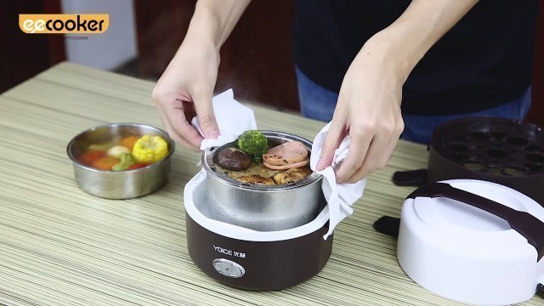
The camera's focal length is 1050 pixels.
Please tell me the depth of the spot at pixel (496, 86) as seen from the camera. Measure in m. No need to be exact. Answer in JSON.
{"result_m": 1.6}
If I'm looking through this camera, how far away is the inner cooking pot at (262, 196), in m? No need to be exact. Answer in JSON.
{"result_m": 1.2}
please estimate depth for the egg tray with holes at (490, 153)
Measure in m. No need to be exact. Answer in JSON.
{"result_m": 1.4}
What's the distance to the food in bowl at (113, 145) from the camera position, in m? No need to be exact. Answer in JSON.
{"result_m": 1.5}
